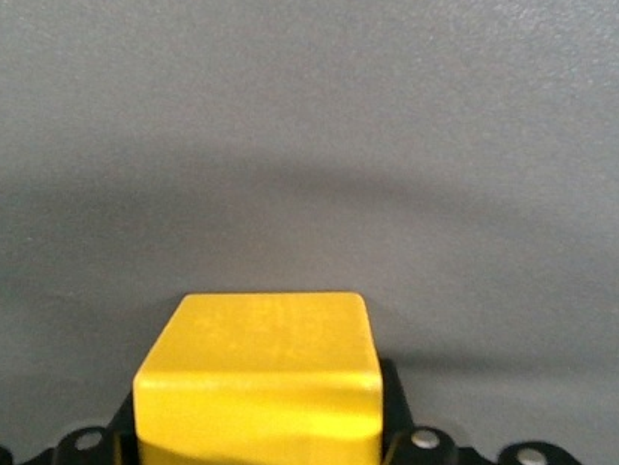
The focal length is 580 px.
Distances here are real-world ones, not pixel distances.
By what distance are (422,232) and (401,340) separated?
3.1 centimetres

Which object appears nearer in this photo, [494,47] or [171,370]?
[171,370]

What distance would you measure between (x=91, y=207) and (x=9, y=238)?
0.025m

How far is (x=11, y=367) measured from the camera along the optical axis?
16.8cm

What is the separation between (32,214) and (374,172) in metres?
0.095

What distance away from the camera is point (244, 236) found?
159mm

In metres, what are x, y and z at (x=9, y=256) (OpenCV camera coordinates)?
(-0.084, 0.007, 0.160)

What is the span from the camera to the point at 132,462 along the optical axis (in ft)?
0.411

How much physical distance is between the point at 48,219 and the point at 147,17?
0.061 m

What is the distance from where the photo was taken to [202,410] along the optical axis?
0.116 metres

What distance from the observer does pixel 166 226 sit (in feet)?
0.519

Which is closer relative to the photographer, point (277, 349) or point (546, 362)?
point (277, 349)

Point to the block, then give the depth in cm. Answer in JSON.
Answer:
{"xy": [259, 405], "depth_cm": 11.6}

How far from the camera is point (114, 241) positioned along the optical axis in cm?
15.9

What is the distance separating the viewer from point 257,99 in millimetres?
150

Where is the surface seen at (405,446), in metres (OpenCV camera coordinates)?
(0.019, 0.042, 0.117)

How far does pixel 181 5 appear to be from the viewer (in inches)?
5.70

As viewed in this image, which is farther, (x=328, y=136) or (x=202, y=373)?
(x=328, y=136)
